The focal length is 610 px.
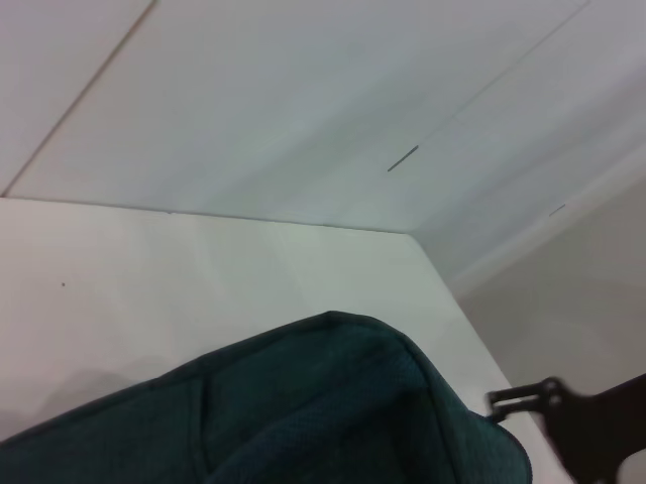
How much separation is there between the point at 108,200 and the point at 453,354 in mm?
485

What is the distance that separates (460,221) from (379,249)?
236mm

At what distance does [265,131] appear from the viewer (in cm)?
47.6

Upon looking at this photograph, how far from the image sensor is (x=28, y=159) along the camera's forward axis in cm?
37.9

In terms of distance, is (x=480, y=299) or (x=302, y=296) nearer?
(x=302, y=296)

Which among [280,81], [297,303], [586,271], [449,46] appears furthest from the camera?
[586,271]

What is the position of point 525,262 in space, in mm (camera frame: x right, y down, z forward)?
(493, 43, 1461)

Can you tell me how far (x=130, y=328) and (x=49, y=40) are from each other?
0.621 ft

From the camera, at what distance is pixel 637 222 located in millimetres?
1351

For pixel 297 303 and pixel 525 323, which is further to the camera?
pixel 525 323

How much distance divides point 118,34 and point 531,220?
100.3cm

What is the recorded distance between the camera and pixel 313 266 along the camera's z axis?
0.640 m

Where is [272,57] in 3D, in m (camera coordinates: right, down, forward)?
(-0.029, -0.122, 0.402)

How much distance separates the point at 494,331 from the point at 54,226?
1.258 m

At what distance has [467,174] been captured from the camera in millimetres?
791

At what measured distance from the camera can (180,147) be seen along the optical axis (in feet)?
1.447

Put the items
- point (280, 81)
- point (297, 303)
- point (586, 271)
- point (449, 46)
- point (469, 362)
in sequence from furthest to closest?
1. point (586, 271)
2. point (469, 362)
3. point (297, 303)
4. point (449, 46)
5. point (280, 81)

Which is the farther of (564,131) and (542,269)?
(542,269)

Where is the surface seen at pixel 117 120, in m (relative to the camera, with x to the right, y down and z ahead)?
(-0.124, -0.078, 0.386)

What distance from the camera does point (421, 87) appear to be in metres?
0.530

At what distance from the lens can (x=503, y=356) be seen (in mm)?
1485

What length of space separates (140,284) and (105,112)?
0.130 metres

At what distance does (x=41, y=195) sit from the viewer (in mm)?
415
